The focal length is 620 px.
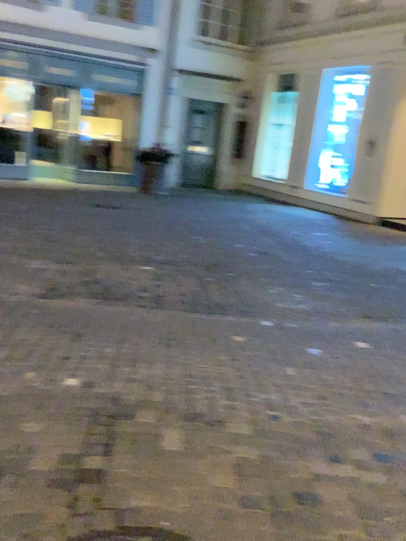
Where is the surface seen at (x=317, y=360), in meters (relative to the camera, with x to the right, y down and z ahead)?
(0.72, 0.57, 3.87)

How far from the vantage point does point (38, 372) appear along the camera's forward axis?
3.26 meters

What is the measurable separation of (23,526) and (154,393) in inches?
46.9

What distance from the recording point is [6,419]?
2.71 m

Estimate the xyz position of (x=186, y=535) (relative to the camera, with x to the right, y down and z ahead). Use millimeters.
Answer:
(-56, 904, 2082)

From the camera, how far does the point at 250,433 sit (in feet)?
9.26

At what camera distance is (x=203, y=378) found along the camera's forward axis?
3.41m

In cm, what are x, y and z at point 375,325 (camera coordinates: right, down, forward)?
(134, 43, 480)

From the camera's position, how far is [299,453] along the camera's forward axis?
2680mm

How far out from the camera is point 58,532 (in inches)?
80.2

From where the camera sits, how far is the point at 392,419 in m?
3.13

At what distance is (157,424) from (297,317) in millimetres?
2261

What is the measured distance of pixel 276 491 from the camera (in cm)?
238

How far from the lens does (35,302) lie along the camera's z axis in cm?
453
